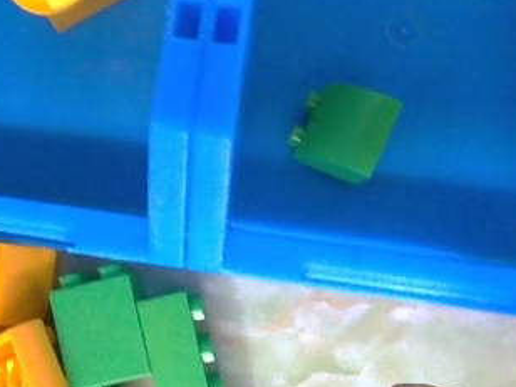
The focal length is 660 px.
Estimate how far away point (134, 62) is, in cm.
28.9
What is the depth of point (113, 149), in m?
0.285
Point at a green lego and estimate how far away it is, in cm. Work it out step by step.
Location: (340, 141)
Opposite edges: (325, 171), (360, 88)
Apparent size = √((360 − 325)² + (171 − 88)²) = 90 px
Real size ≈ 3.5 cm
Depth = focal length × real size ÷ apparent size = 660 × 3.5 ÷ 90 = 25.7 cm
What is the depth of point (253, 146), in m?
0.279
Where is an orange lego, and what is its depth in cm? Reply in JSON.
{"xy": [17, 376], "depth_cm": 24.2}
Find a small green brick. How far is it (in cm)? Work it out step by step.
Location: (99, 332)
Opposite edges: (91, 279), (112, 384)
Apparent size = √((112 − 91)² + (384 − 279)²) = 107 px
Real size ≈ 4.0 cm
Depth = focal length × real size ÷ apparent size = 660 × 4.0 ÷ 107 = 24.7 cm
